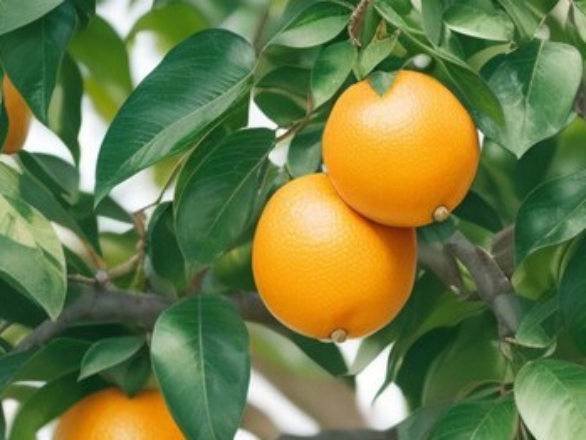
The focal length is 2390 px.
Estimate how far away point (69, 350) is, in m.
1.048
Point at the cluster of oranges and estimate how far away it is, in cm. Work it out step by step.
Location: (363, 209)
Endpoints: (289, 326), (440, 84)
Size in the image = sqrt((440 - 289)^2 + (326 - 84)^2) = 285 px
Actual size ≈ 11.4 cm
Distance from the camera = focal length * actual size / size in the image = 2390 * 11.4 / 285 = 95.6 cm
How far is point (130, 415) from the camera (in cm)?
106.3
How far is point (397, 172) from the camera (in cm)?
92.8
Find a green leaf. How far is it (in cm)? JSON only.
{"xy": [204, 377], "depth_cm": 94.4}
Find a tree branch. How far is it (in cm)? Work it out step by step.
Location: (130, 313)
Endpoints: (19, 343), (261, 303)
Size in the image = sqrt((261 - 19)^2 + (343 - 303)^2) = 245 px
Actual size ≈ 10.8 cm
Distance from the camera = focal length * actual size / size in the image = 2390 * 10.8 / 245 = 105.4 cm
